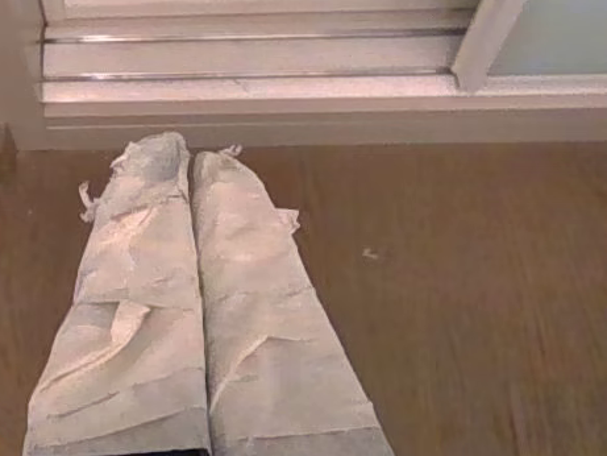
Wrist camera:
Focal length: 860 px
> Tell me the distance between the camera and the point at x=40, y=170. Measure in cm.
79.4 cm.
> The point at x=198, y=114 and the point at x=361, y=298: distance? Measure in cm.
22.0 cm.
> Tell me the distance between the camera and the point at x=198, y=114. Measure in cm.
78.4 cm.
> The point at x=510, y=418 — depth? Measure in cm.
76.3 cm.
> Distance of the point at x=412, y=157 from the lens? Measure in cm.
85.3 cm.
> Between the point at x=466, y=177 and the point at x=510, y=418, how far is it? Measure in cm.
22.3 cm.
